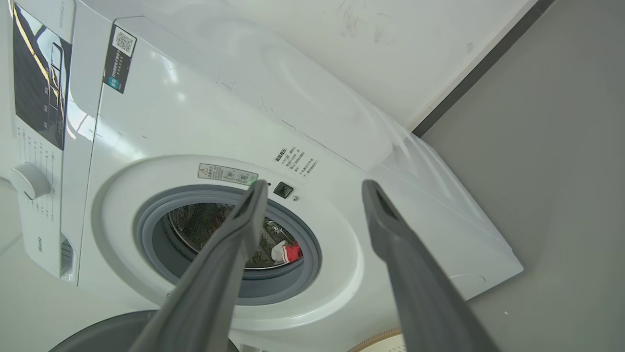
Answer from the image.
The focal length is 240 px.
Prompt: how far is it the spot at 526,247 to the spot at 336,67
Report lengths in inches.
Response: The distance is about 27.8 in.

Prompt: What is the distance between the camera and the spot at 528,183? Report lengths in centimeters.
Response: The spot at 528,183 sits about 51.5 cm away.

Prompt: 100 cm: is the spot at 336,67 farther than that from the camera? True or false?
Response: false

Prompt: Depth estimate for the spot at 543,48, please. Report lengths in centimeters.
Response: Estimated at 63.3 cm.

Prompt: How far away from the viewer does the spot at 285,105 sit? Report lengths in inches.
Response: I'd estimate 12.2 in.

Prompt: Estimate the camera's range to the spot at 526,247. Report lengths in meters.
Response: Depth: 0.460 m.

